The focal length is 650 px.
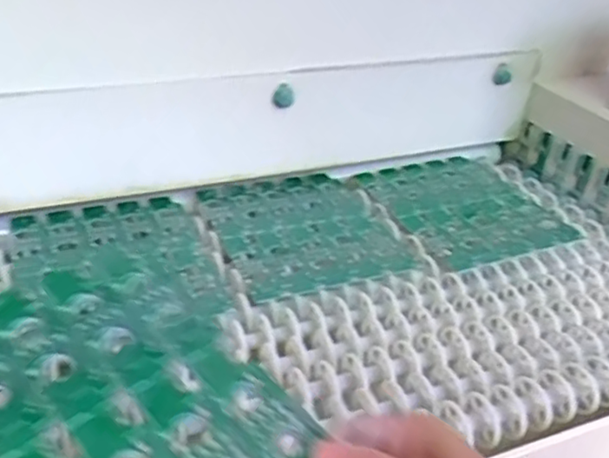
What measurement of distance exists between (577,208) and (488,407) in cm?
39.3

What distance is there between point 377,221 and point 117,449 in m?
0.45

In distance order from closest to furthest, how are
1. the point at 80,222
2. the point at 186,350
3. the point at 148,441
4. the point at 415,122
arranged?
1. the point at 148,441
2. the point at 186,350
3. the point at 80,222
4. the point at 415,122

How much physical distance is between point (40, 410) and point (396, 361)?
30.1 centimetres

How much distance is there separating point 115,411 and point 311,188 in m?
0.47

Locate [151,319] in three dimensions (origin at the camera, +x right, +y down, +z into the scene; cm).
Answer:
(-8.8, 5.2, 37.0)

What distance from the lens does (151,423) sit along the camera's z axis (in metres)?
0.32

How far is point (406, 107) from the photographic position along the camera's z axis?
0.96 metres

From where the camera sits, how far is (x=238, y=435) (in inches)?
12.55

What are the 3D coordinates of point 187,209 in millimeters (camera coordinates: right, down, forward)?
(-128, -21, 706)

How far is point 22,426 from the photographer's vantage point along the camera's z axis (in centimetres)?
30.5

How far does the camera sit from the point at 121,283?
1.290 ft

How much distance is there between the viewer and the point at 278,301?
574 millimetres

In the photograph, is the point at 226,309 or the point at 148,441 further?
the point at 226,309

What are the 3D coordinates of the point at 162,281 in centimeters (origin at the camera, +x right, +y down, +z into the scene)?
(-8.8, 3.2, 40.1)

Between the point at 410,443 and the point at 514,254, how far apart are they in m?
0.39

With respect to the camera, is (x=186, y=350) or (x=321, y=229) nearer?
(x=186, y=350)

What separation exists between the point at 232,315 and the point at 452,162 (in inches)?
16.70

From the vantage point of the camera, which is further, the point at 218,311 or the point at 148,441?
the point at 218,311

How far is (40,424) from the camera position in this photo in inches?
12.11

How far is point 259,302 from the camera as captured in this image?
1.883 ft

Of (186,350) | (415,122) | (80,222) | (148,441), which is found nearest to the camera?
(148,441)

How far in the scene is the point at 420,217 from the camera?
713 mm
